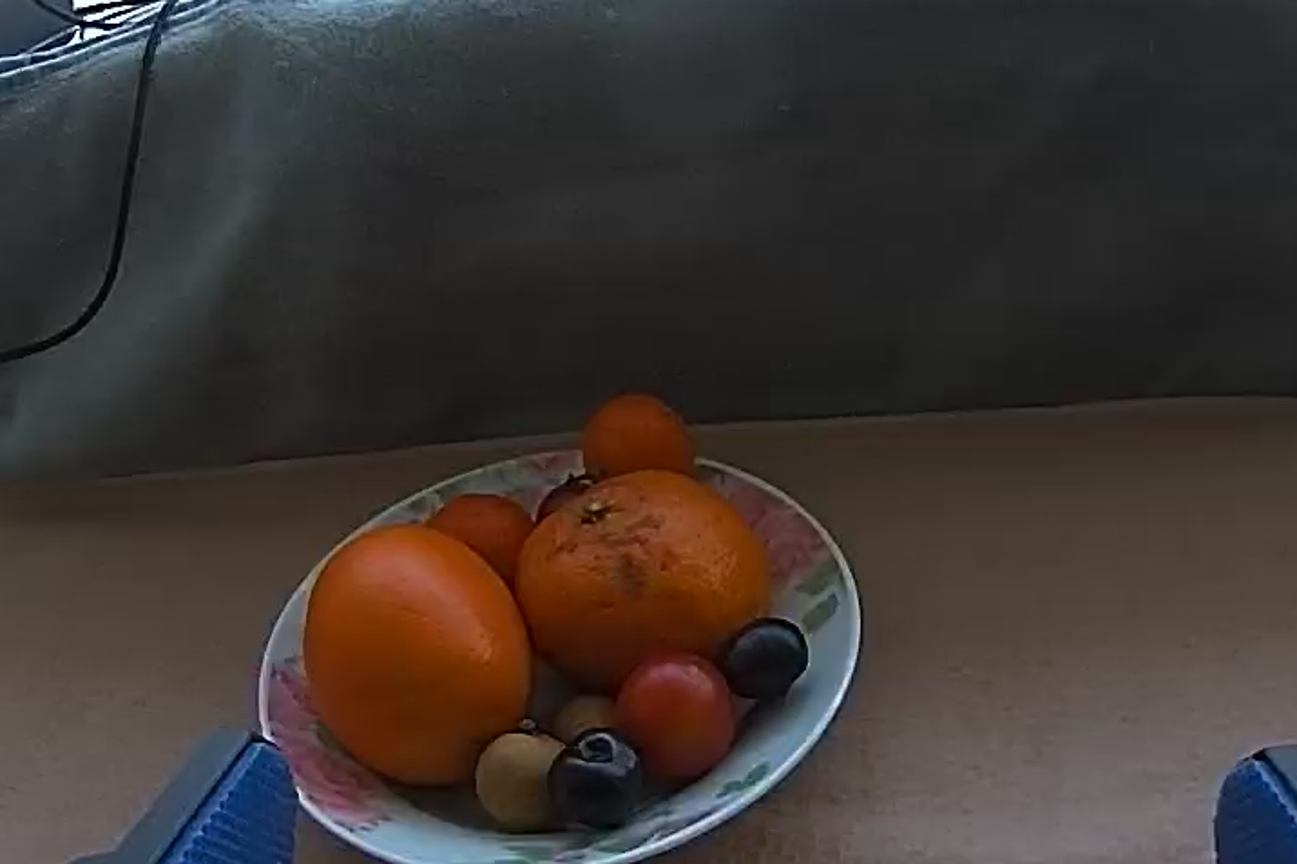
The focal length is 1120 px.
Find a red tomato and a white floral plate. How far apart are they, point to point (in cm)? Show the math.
Red tomato: pixel (674, 705), depth ≈ 27.7 cm
White floral plate: pixel (444, 835), depth ≈ 26.8 cm
Gap in the image plane ≈ 6.9 cm
Depth gap = 27.7 − 26.8 = 0.9 cm
Straight-line distance = √(gap in the image plane² + depth gap²) = √(6.9² + 0.9²) = 7.0 cm
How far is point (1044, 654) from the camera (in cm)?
33.1
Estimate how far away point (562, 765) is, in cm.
26.4
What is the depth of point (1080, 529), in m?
0.373
